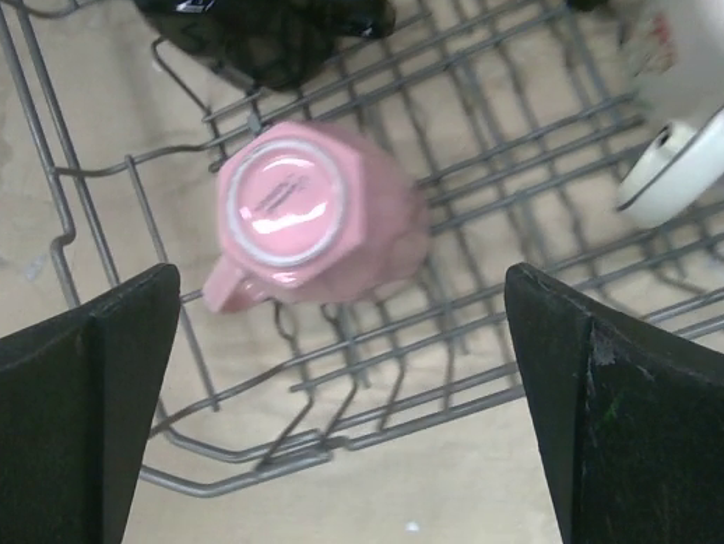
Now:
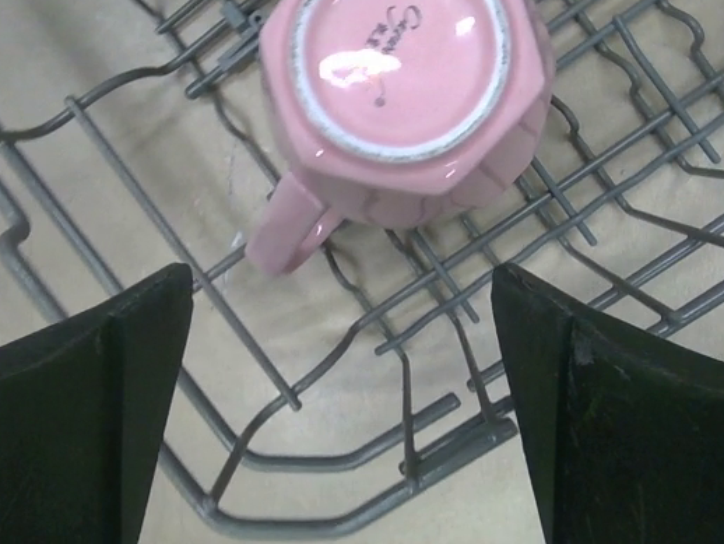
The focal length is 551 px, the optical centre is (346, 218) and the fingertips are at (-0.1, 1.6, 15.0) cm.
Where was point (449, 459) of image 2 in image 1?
[281, 464]
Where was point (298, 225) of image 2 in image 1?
[227, 286]
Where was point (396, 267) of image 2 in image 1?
[323, 331]
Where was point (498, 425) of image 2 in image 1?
[323, 452]
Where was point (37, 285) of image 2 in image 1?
[66, 277]
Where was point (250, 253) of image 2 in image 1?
[205, 295]
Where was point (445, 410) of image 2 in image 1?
[305, 438]
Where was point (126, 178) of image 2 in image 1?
[148, 219]
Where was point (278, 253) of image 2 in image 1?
[216, 300]
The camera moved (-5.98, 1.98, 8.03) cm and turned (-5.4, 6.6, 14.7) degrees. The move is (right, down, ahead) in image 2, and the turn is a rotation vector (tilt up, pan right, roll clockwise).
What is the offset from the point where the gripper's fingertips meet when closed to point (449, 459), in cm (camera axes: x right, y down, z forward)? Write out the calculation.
Match in image 1: (281, 464)
Lens distortion: small
Without the rotation = (281, 464) rotated by (5.4, -6.6, -14.7) degrees = (277, 423)
Disparity in x = 277 − 449 = -172 px
Pixels from centre = 277 − 346 = -69 px
Depth = (focal length × move right − pixels from centre × move ahead) ÷ disparity = (551 × (-5.98) − (-69) × 8.03) ÷ (-172) = (-3294.98 − (-554.07)) ÷ (-172) = -2740.91 ÷ (-172) = 15.9 cm
Right of the camera = (x − centre x) × depth ÷ focal length = (449 − 346) × 15.9 ÷ 551 = 3.0 cm
Down from the camera = (y − centre y) × depth ÷ focal length = (459 − 218) × 15.9 ÷ 551 = 7.0 cm
Offset = (right, down, depth) − fingertips = (3.0, 7.0, 15.9) − (-0.1, 1.6, 15.0) = (3.1, 5.4, 0.9) cm
Between the fingers? no
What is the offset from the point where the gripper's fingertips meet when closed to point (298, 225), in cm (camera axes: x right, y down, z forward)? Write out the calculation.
Match in image 1: (227, 286)
Lens distortion: small
Without the rotation = (227, 286) rotated by (5.4, -6.6, -14.7) degrees = (176, 272)
Disparity in x = 176 − 298 = -122 px
Pixels from centre = 176 − 346 = -170 px
Depth = (focal length × move right − pixels from centre × move ahead) ÷ disparity = (551 × (-5.98) − (-170) × 8.03) ÷ (-122) = (-3294.98 − (-1365.1)) ÷ (-122) = -1929.88 ÷ (-122) = 15.8 cm
Right of the camera = (x − centre x) × depth ÷ focal length = (298 − 346) × 15.8 ÷ 551 = -1.4 cm
Down from the camera = (y − centre y) × depth ÷ focal length = (225 − 218) × 15.8 ÷ 551 = 0.2 cm
Offset = (right, down, depth) − fingertips = (-1.4, 0.2, 15.8) − (-0.1, 1.6, 15.0) = (-1.3, -1.4, 0.8) cm
Between the fingers? no
